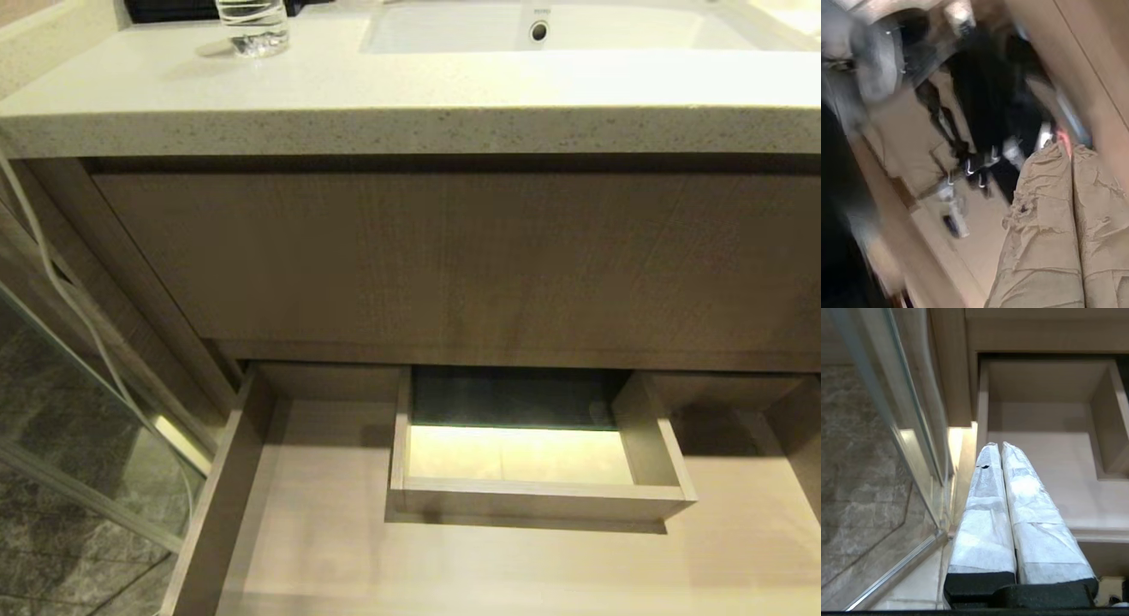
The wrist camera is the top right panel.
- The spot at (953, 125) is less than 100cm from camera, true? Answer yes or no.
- Yes
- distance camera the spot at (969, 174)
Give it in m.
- 0.608m
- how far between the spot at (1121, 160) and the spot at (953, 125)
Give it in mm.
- 242mm
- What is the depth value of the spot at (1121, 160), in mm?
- 548mm
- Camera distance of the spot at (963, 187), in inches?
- 24.1in
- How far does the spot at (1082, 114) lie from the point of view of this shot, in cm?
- 55.4cm
